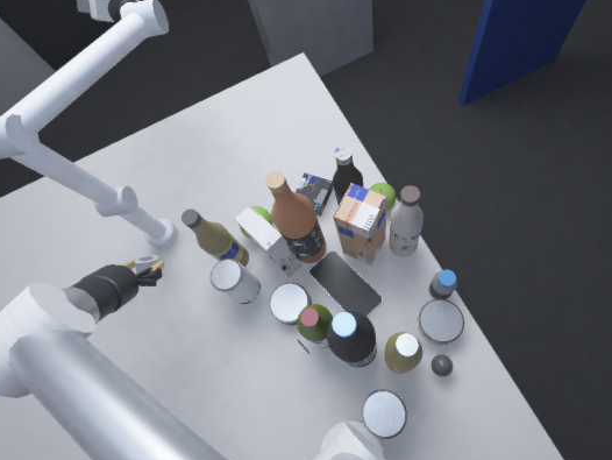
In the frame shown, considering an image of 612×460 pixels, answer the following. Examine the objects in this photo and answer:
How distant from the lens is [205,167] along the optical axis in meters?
0.99

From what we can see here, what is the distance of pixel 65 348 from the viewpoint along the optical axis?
0.39 m

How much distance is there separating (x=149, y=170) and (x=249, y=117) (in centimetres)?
29.7

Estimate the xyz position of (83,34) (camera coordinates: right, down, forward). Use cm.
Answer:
(-133.1, -116.9, 238.4)

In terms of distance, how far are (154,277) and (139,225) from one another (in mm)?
251

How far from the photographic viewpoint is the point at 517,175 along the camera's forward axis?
1611 millimetres

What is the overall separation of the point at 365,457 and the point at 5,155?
2.107 feet

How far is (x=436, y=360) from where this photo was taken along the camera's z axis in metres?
0.69

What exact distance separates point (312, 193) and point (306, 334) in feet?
1.12

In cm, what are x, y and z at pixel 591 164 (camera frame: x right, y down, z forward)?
(120.5, -27.4, 156.7)

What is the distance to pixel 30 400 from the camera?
0.84 metres

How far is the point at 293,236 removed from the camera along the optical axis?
698 mm

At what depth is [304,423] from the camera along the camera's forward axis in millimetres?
719

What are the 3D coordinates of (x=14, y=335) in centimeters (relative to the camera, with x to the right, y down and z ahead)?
(-30.1, 11.0, 40.7)

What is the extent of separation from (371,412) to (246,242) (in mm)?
459

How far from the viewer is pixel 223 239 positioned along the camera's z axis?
0.74 meters

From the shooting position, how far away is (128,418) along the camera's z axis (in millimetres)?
326

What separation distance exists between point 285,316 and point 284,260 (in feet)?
0.38
